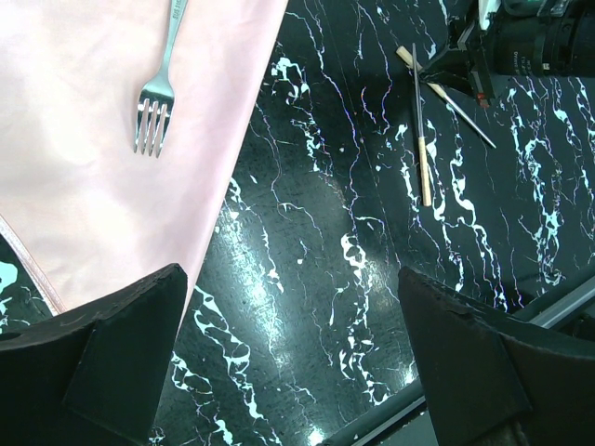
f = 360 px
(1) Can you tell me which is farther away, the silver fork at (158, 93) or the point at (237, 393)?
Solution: Of the silver fork at (158, 93) and the point at (237, 393), the more remote from the camera is the point at (237, 393).
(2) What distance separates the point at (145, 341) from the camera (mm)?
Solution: Seen from the camera, the point at (145, 341) lies at a depth of 106mm.
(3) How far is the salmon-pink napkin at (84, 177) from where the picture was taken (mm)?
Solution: Relative to the camera, the salmon-pink napkin at (84, 177) sits at a depth of 295mm.
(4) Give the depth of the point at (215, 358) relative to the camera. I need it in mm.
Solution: The depth of the point at (215, 358) is 345mm.
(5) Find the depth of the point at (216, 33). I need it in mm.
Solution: The camera's distance to the point at (216, 33) comes out to 328mm.
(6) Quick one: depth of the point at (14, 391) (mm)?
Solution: The point at (14, 391) has a depth from the camera of 57mm.
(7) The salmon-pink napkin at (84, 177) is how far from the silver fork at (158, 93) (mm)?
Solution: The real-world distance between the silver fork at (158, 93) and the salmon-pink napkin at (84, 177) is approximately 92mm.
